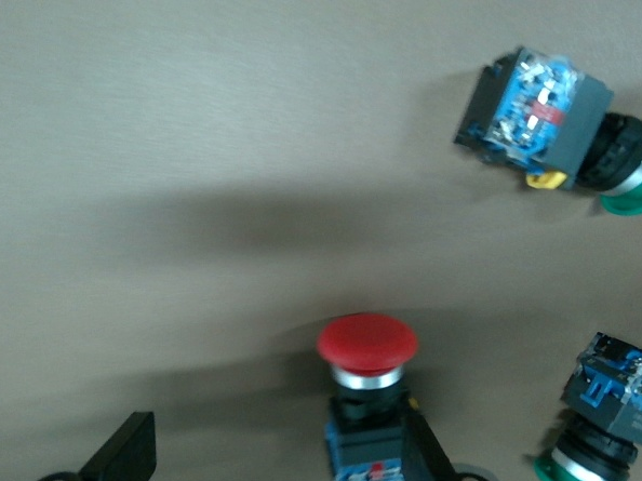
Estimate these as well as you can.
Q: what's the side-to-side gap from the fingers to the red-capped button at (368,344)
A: Approximately 0.035 m to the right.
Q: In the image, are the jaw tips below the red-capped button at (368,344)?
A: Yes.
